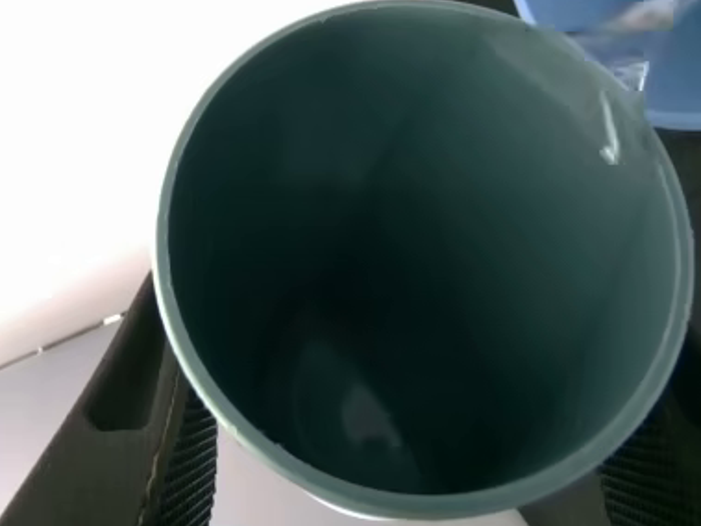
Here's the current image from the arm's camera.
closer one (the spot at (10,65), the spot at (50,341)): spot at (10,65)
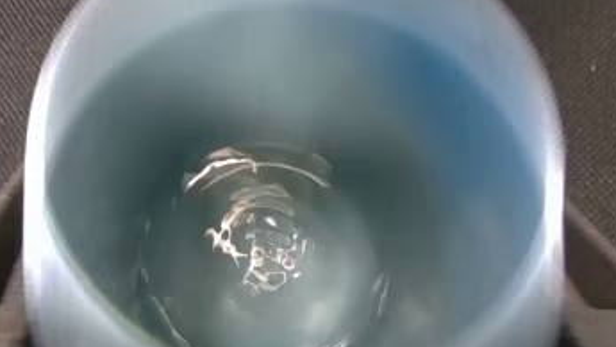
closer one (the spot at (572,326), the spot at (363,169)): spot at (572,326)
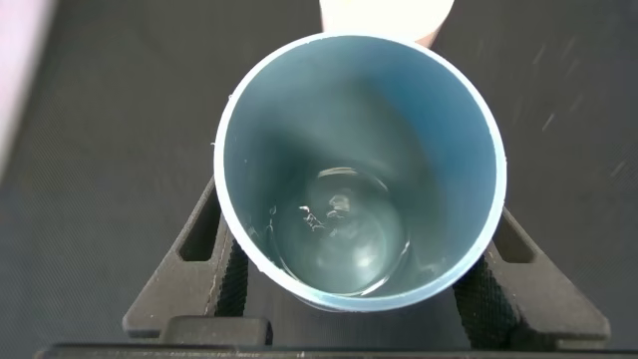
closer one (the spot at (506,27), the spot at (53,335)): spot at (53,335)
